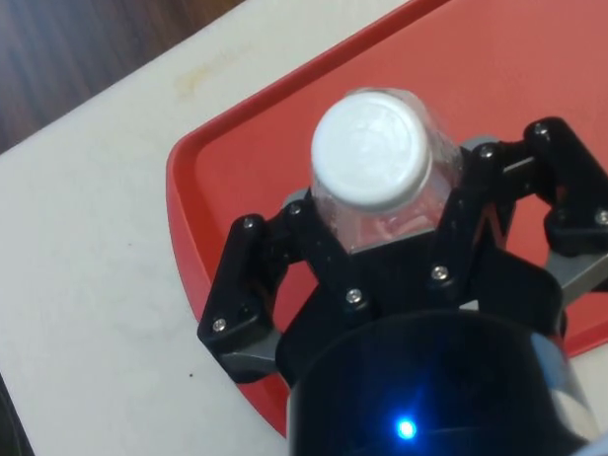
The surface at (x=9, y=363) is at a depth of 20.4 inches.
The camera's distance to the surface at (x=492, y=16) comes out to 16.3 inches.
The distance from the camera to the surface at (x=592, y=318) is 15.5 inches.
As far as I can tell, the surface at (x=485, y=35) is 16.3 inches from the camera.
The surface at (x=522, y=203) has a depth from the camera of 16.1 inches.
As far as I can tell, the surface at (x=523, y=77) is 16.1 inches from the camera.
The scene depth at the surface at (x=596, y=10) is 15.6 inches.
